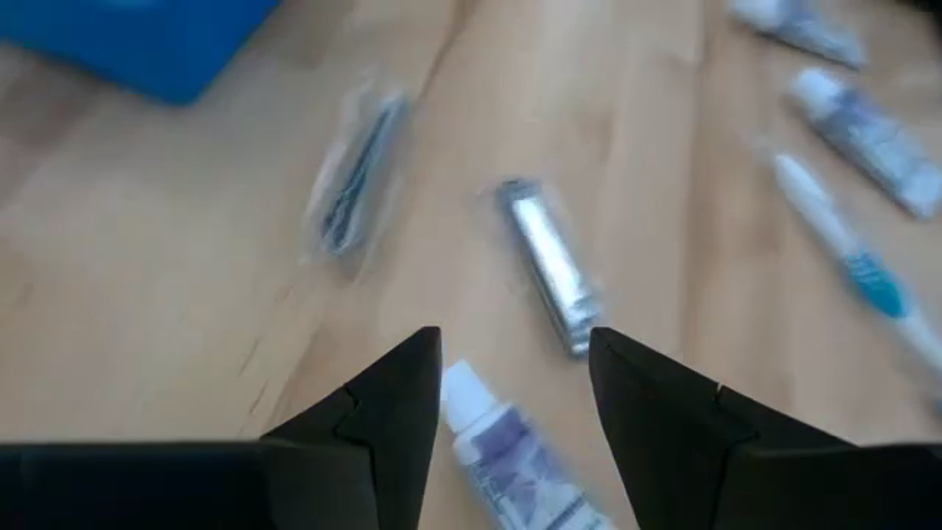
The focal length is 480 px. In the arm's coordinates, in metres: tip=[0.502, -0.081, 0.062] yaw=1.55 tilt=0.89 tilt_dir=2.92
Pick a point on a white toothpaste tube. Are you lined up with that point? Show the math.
White toothpaste tube: at (508, 470)
Spot straight below the gripper: (475, 400)
Offset right in the picture ≈ 0.010 m
Offset up in the picture ≈ -0.020 m
Picture right, in the arm's axes = (cos(yaw), sin(yaw)) = (cos(1.55), sin(1.55)) = (0.021, 1.000)
Picture up, in the arm's axes = (-sin(yaw), cos(yaw)) = (-1.000, 0.021)
Move = offset right · picture right + offset up · picture up = 0.010 · (0.021, 1.000) + (-0.020) · (-1.000, 0.021) = (0.020, 0.010) m
Target = tip + move = (0.502, -0.081) + (0.020, 0.010) = (0.522, -0.071) m
Length of the move = √(0.020² + 0.010²) = 0.022 m
Lined up (within 0.02 m)? 0.022 ≥ 0.02, so no
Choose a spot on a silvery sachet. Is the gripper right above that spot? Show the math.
Silvery sachet: at (548, 268)
Spot straight below the gripper: (475, 400)
Offset right in the picture ≈ 0.030 m
Offset up in the picture ≈ 0.054 m
Picture right, in the arm's axes = (cos(yaw), sin(yaw)) = (cos(1.55), sin(1.55)) = (0.021, 1.000)
Picture up, in the arm's axes = (-sin(yaw), cos(yaw)) = (-1.000, 0.021)
Move = offset right · picture right + offset up · picture up = 0.030 · (0.021, 1.000) + 0.054 · (-1.000, 0.021) = (-0.053, 0.031) m
Target = tip + move = (0.502, -0.081) + (-0.053, 0.031) = (0.449, -0.050) m
Length of the move = √((-0.053)² + 0.031²) = 0.061 m
Lined up (within 0.02 m)? 0.061 ≥ 0.02, so no
